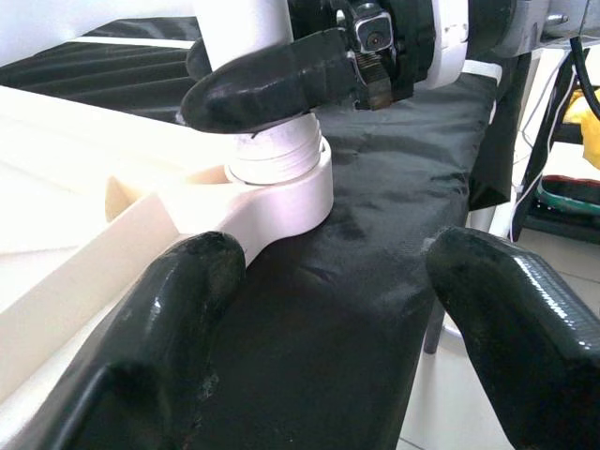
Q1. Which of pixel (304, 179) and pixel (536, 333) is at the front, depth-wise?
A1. pixel (536, 333)

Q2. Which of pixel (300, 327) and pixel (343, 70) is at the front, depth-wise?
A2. pixel (343, 70)

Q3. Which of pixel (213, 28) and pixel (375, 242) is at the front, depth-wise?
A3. pixel (213, 28)

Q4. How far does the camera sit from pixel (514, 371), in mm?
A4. 67

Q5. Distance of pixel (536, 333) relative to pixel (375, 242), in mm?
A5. 136

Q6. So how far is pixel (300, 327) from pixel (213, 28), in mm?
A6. 123

